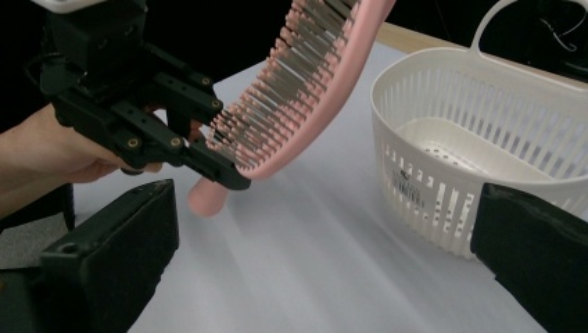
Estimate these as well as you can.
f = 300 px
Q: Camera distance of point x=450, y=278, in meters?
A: 0.223
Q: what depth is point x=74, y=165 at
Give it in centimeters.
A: 20.8
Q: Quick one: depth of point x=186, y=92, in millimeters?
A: 198
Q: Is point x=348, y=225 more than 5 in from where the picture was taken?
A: yes
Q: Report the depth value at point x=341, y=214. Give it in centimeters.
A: 28.0
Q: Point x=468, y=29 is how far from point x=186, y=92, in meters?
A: 1.328
